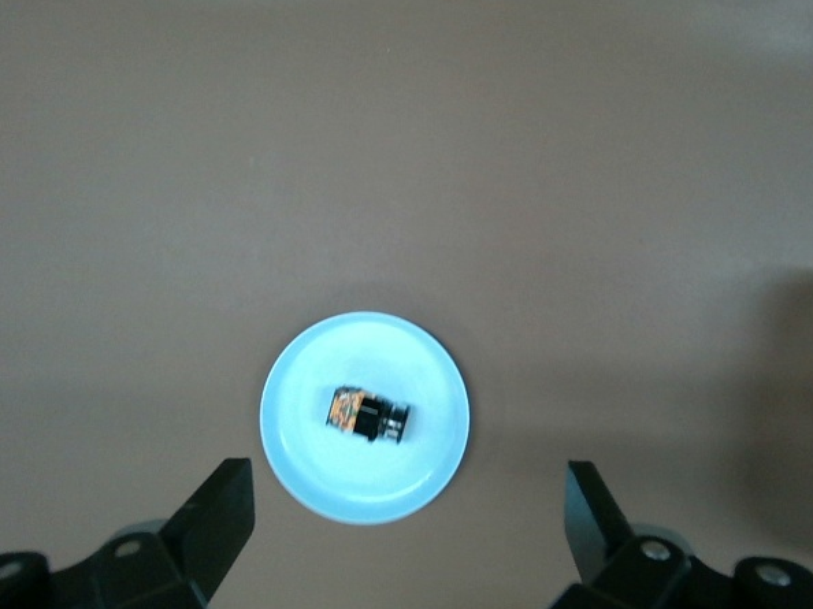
(1) How far to go forward till I'm level with the plate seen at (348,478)? Round it.
Solution: About 31 cm.
(2) Looking at the image, how far left or right of the fingertips is the plate? Round it.
Solution: Left: 8 cm.
